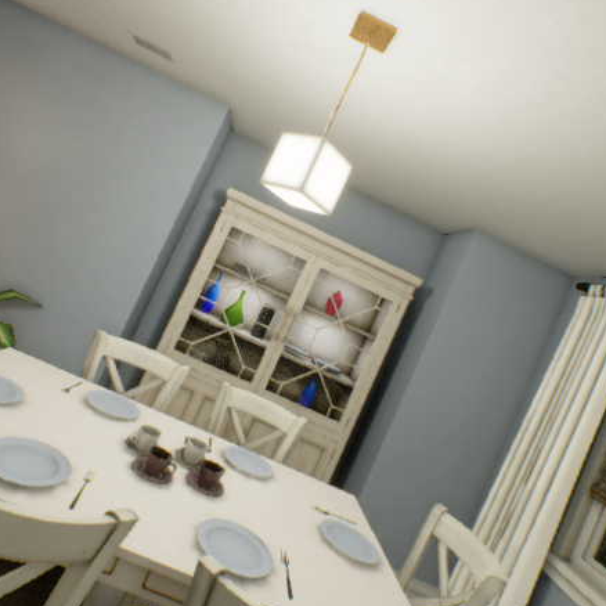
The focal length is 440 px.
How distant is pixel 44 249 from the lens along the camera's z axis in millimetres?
2813

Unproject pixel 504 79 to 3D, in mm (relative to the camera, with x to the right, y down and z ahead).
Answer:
(705, -792, 1537)

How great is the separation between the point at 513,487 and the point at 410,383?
84 centimetres

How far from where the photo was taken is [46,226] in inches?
110

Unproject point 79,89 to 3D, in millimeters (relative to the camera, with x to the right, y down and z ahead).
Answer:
(-1493, -1429, 2773)

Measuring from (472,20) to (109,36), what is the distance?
2.29 m

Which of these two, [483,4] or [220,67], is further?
[220,67]

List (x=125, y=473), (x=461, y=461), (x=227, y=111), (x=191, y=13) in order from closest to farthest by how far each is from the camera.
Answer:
(x=125, y=473) → (x=191, y=13) → (x=227, y=111) → (x=461, y=461)

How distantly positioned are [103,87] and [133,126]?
0.32 m

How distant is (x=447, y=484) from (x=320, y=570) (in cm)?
216

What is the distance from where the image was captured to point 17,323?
282cm

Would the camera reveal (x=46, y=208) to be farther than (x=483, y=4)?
Yes

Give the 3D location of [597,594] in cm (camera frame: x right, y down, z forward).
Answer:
(139, 138, 231)

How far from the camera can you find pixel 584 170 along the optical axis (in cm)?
190

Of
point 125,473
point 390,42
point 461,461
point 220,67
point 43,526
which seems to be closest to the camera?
point 43,526

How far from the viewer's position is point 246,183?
137 inches

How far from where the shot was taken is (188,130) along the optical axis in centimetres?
289

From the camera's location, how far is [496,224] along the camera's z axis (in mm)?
2973

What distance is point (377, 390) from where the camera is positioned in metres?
3.69

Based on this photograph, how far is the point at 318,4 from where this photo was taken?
5.04 feet

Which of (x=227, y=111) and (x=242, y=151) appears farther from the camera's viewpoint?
(x=242, y=151)

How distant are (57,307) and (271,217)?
1541mm

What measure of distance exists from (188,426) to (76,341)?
4.40 feet
